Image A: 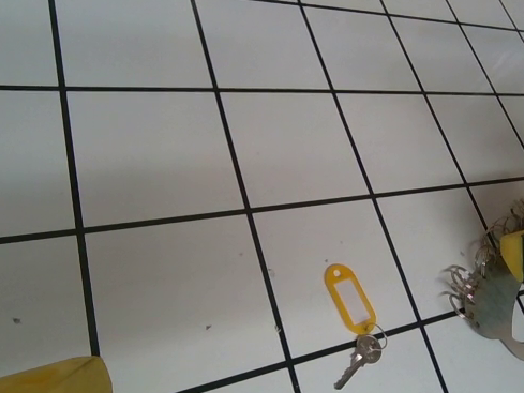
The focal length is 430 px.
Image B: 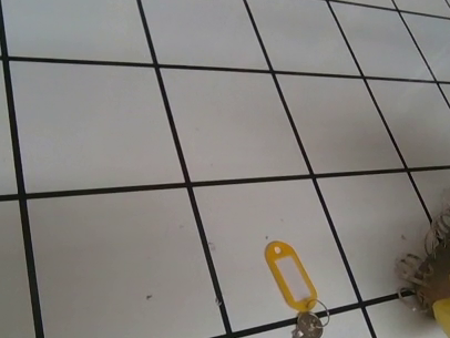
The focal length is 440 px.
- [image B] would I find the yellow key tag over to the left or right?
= right
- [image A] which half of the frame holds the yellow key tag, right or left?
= right
